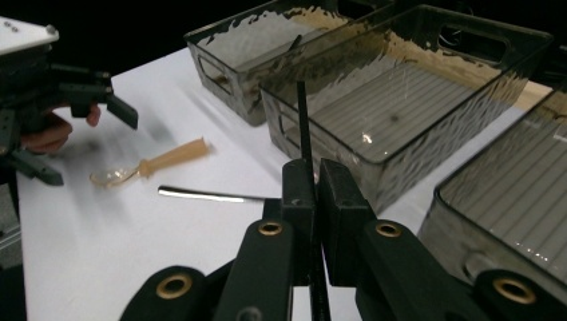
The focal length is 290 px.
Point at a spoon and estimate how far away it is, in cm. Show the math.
Position in the image: (107, 178)
Endpoints: (94, 183), (206, 147)
Size in pixels = √((206 - 94)² + (183 - 147)²) = 118 px
True size ≈ 13.5 cm
Distance from the camera = focal length × true size / size in pixels = 290 × 13.5 / 118 = 33.2 cm
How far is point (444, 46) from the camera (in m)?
0.377
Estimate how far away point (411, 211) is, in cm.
25.3
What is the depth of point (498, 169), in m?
0.270
